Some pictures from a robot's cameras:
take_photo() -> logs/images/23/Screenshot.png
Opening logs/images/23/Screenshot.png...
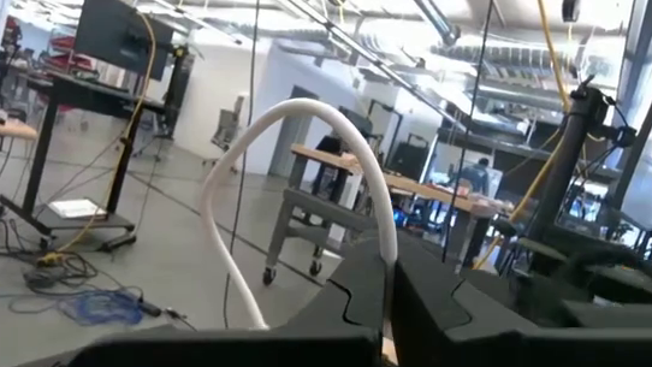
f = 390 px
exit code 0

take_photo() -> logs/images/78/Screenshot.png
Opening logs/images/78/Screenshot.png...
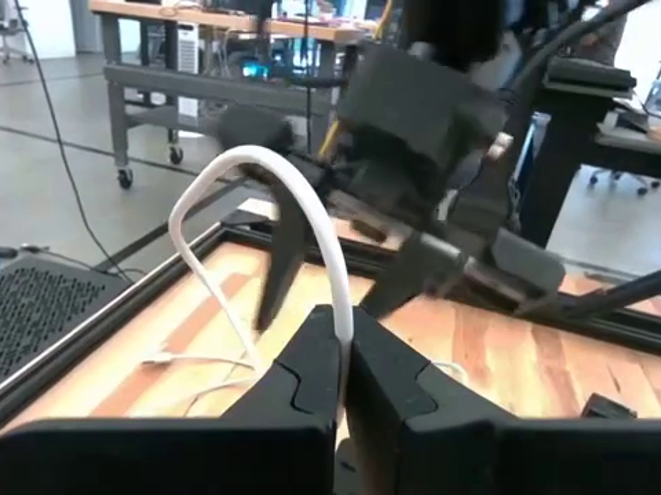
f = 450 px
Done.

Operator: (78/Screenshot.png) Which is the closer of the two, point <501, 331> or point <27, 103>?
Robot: point <501, 331>
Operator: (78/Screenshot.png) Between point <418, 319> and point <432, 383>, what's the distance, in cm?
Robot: 53 centimetres
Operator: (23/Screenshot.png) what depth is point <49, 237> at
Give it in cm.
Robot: 232 centimetres
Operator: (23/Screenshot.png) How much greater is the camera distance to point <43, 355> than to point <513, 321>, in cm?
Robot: 146 centimetres
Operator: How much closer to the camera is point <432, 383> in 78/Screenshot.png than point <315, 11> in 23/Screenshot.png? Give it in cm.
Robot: 494 centimetres
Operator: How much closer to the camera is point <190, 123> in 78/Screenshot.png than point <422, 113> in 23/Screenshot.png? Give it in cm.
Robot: 226 centimetres
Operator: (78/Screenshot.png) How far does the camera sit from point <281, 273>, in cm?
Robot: 23 centimetres
